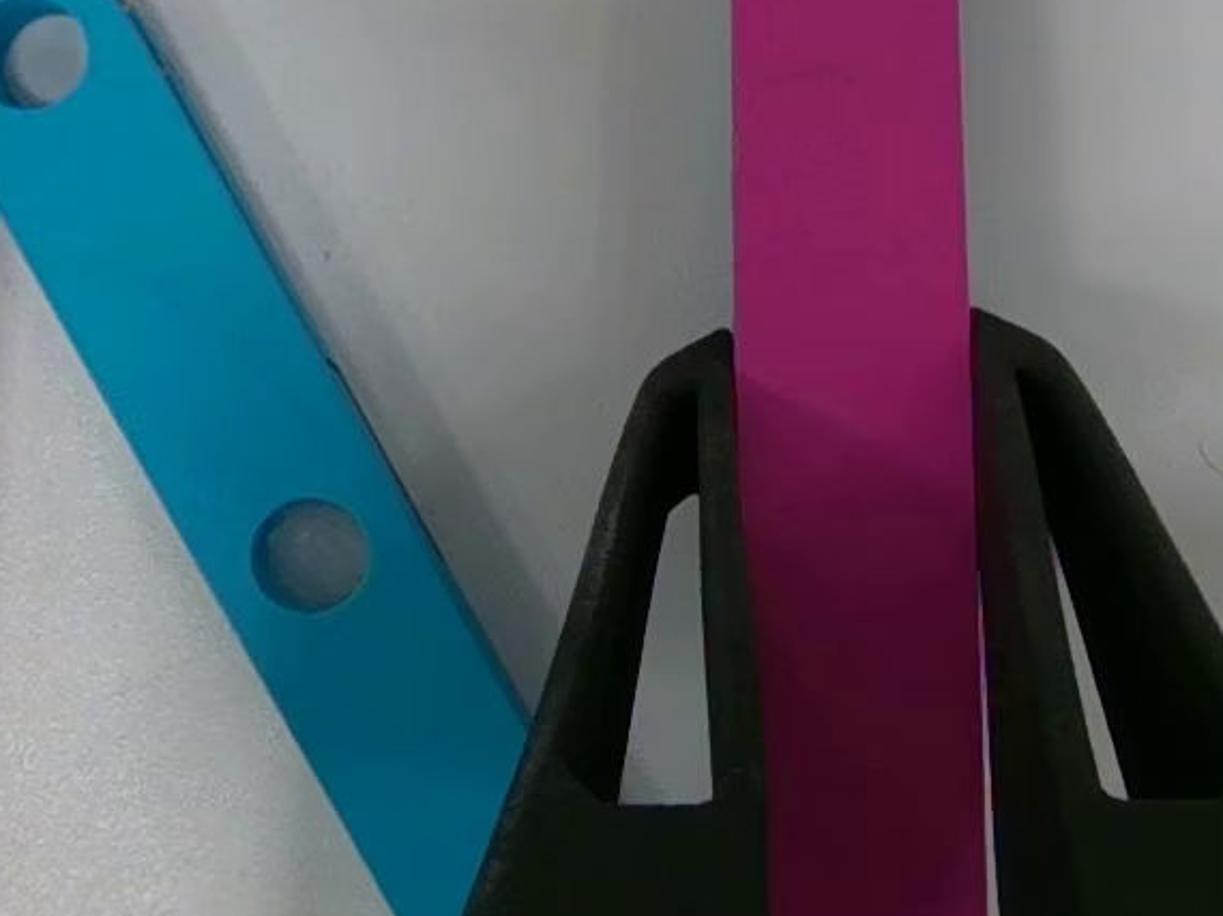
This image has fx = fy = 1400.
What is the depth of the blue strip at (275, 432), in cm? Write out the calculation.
Real span ≈ 1.8 cm
Opposite edges: (161, 497), (348, 392)
Span in the image = √((348 − 161)² + (497 − 392)²) = 214 px
Depth = focal length × real span / span in the image = 1400 × 1.8 / 214 = 11.8 cm
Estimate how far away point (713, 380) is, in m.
0.121
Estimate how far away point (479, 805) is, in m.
0.121
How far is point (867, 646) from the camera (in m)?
0.119
